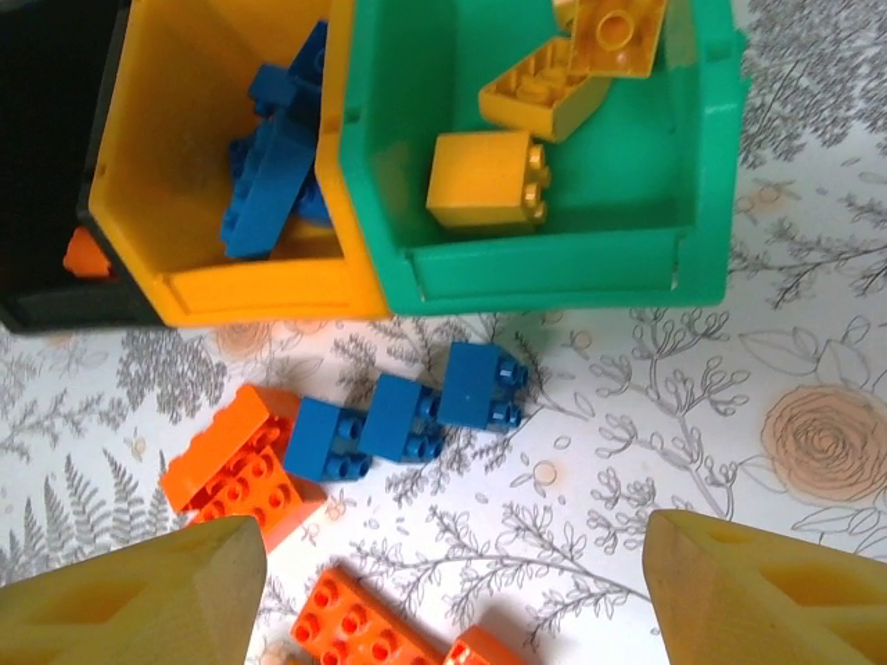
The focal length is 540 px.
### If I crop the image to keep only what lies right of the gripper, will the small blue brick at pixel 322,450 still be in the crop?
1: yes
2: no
2: no

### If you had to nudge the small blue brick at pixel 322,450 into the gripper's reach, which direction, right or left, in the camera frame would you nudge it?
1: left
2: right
2: right

